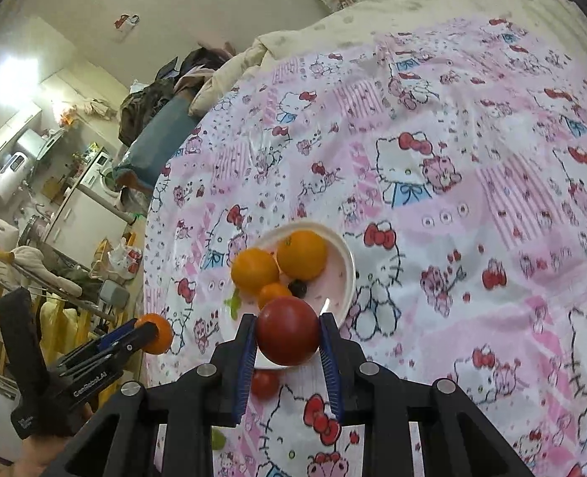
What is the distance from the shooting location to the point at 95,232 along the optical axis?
2028 mm

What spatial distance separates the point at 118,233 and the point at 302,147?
2.60m

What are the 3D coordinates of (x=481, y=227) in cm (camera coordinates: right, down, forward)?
(19.8, -1.5, 21.9)

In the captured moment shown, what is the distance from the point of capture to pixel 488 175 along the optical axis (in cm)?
22.7

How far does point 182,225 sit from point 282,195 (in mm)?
243

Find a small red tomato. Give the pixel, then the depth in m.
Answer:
(265, 383), 0.251 m

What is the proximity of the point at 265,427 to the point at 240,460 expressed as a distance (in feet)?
0.19

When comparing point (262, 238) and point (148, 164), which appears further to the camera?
point (148, 164)

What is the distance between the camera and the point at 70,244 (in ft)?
5.70

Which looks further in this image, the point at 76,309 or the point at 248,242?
the point at 76,309

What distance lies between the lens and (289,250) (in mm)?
299

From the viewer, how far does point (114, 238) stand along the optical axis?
2.21m

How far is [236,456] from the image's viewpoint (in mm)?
218

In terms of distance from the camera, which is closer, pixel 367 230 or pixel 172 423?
pixel 172 423

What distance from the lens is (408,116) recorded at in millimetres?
349

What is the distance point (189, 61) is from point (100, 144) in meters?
2.10

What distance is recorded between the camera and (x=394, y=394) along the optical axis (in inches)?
2.36

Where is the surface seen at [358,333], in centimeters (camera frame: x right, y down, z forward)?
(6.7, 9.7, 24.6)
